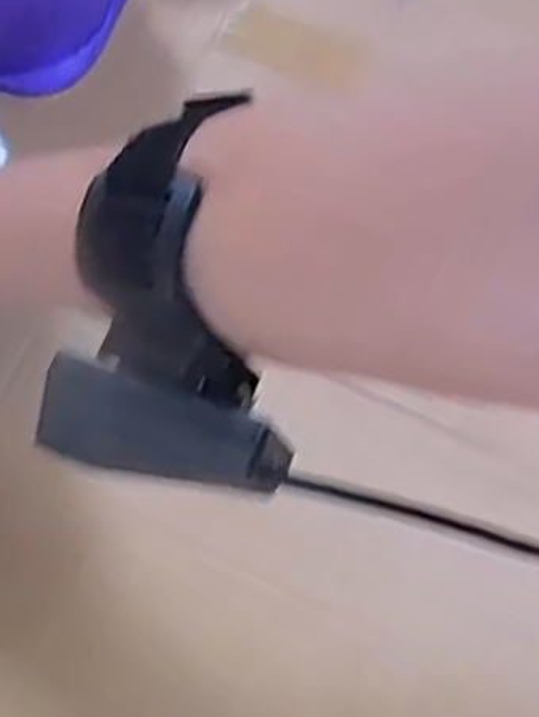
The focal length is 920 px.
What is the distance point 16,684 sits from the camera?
0.448 meters

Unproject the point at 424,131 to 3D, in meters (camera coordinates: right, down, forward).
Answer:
(0.032, -0.048, 0.213)

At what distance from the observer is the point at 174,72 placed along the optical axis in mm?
569

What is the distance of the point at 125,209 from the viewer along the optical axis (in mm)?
240

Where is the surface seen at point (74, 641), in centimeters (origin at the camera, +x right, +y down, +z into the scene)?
(-10.3, 15.0, 46.5)

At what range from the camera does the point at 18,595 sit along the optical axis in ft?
1.504

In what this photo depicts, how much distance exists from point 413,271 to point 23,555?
31.3cm

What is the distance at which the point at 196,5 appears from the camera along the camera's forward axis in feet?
1.932

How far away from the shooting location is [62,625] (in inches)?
18.28

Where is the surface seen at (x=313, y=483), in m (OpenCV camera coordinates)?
(0.011, 0.035, 0.253)

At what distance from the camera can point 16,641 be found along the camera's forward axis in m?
0.454

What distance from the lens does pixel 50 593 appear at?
1.527 ft

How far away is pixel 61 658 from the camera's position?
1.507ft
